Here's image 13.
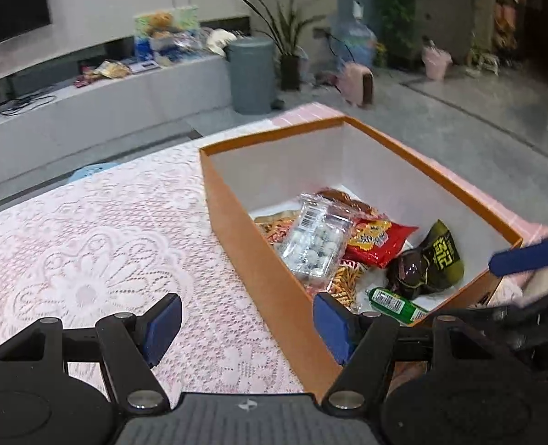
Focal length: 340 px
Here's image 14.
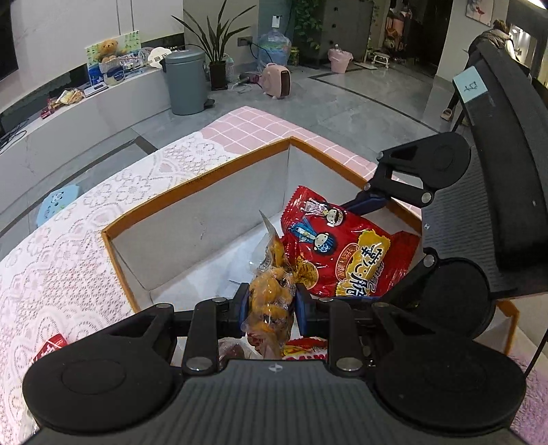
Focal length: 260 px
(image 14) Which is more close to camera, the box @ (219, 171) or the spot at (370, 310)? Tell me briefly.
The spot at (370, 310) is closest.
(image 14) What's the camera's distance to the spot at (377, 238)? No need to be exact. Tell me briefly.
I'd estimate 19cm.
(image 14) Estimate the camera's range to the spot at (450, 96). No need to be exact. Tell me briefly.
About 231cm.
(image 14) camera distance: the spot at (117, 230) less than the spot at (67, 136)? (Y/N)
Y
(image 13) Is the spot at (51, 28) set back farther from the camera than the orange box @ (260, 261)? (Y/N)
Y
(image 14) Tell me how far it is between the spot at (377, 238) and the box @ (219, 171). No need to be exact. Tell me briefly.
15cm
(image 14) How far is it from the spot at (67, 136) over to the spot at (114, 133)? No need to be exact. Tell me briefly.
Roughly 32cm.
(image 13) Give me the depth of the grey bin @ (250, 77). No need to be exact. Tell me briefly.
164cm or so.
